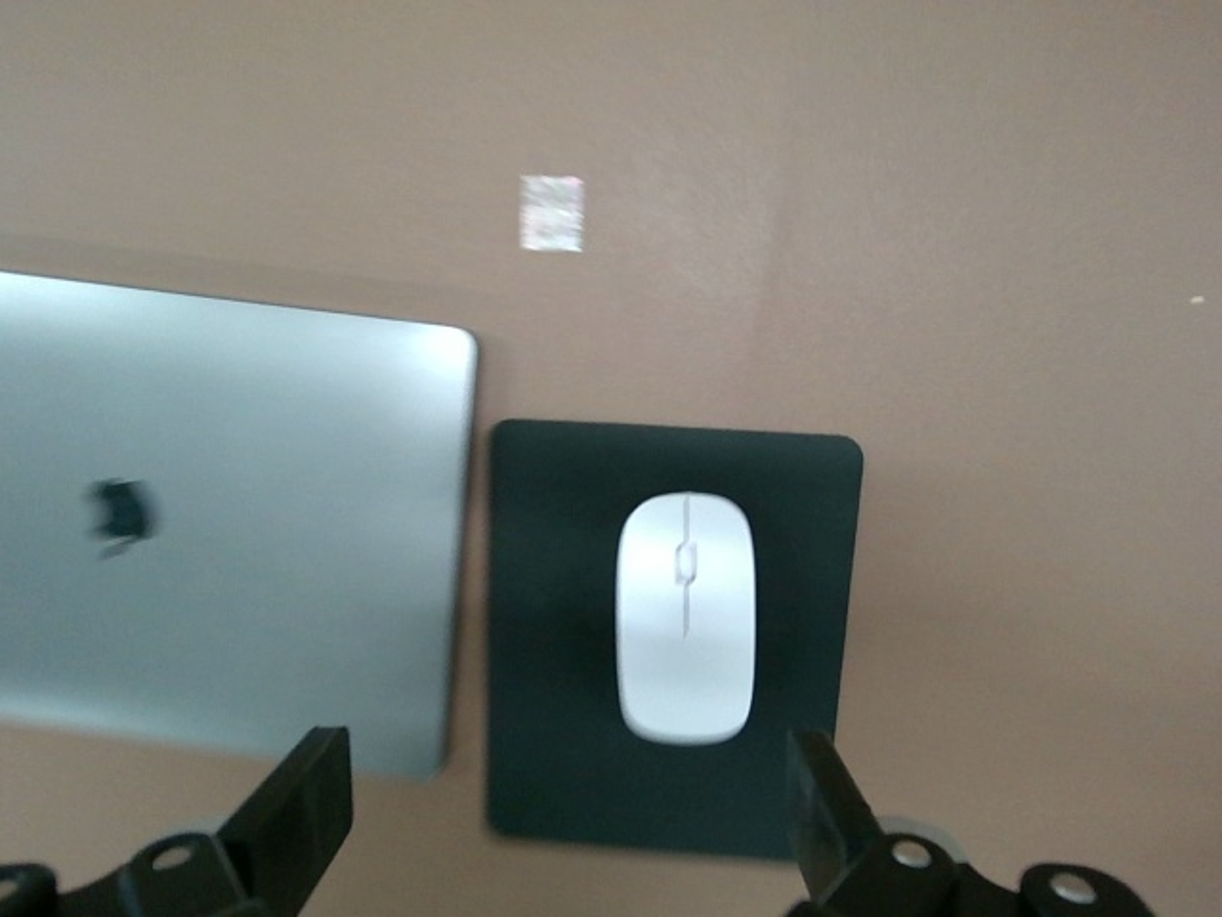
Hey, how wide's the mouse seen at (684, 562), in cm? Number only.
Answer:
6.0
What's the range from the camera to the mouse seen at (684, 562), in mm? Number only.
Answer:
316
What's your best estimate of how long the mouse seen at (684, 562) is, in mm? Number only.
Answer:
113
